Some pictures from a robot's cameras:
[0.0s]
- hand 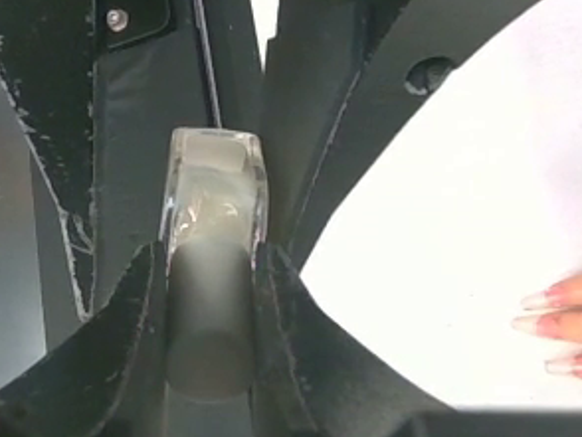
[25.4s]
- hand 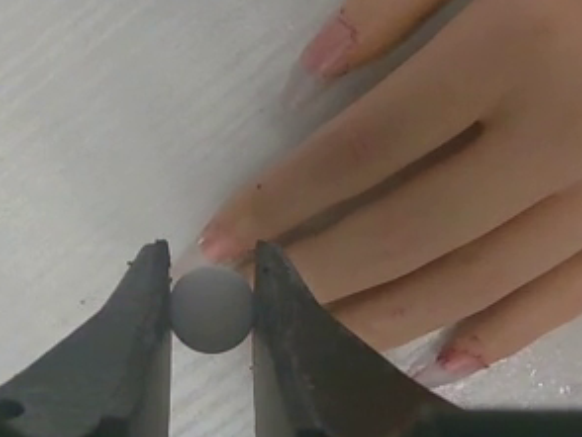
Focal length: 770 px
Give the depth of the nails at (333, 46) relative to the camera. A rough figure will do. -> The camera is 0.17 meters from the nails at (333, 46).
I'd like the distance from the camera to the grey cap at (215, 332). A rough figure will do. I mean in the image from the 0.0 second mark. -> Looks like 0.12 meters.
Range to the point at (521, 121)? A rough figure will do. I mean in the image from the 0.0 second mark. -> It's roughly 0.39 meters from the lens.
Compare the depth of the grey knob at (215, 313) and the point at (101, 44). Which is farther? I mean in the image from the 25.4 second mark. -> It's the point at (101, 44).
